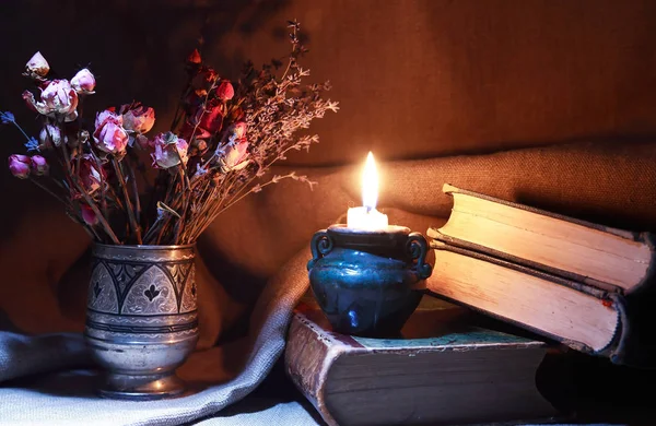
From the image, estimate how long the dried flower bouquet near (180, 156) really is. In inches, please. Around 9.0 inches long.
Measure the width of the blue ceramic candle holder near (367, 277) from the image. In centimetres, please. I'd say 7.7 centimetres.
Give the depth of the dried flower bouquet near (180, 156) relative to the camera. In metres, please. 0.774 metres, roughly.
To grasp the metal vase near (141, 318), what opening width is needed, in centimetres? Looks like 7.6 centimetres.
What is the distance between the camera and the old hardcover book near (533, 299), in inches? It's roughly 30.6 inches from the lens.
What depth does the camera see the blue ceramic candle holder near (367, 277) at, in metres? About 0.761 metres.
